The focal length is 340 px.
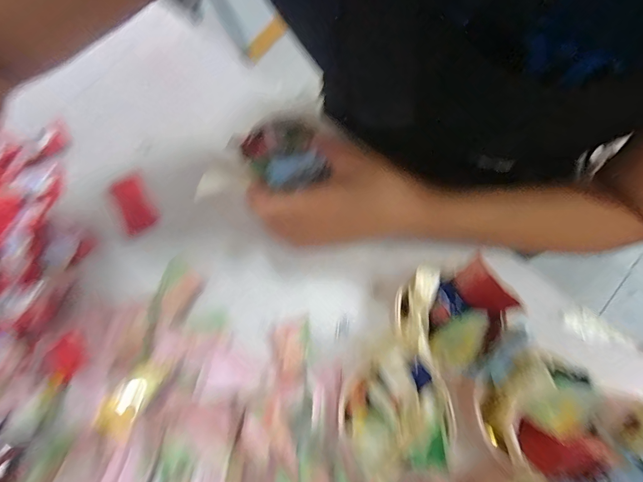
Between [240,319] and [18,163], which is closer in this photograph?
[240,319]

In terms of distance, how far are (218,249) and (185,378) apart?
115 mm

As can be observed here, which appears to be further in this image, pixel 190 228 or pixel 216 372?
pixel 190 228

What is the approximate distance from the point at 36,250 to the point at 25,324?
0.07 metres

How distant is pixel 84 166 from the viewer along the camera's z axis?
0.36 m

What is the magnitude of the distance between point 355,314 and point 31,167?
370 millimetres

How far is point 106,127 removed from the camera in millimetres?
375

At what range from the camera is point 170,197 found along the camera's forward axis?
347mm

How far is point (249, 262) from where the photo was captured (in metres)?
0.32

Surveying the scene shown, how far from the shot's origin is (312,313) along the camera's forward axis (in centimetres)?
31.0

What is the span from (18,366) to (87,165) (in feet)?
0.66

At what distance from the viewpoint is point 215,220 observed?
335 mm

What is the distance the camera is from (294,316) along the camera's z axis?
0.31 meters

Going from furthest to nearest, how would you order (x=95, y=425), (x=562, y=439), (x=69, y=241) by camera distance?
(x=69, y=241) > (x=95, y=425) > (x=562, y=439)

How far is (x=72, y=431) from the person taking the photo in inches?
10.56

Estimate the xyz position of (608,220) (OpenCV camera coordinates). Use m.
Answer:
(0.242, -0.017, 0.287)

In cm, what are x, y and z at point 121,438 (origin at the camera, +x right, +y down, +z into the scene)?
(-15.3, 15.1, 26.0)

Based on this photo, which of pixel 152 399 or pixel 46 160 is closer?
pixel 152 399

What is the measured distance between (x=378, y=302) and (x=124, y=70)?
371 millimetres

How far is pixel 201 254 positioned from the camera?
326 millimetres

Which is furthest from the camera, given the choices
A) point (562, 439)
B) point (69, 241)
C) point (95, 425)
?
point (69, 241)

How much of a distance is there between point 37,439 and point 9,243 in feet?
0.58

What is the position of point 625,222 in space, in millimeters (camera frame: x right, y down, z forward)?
(255, -16, 285)
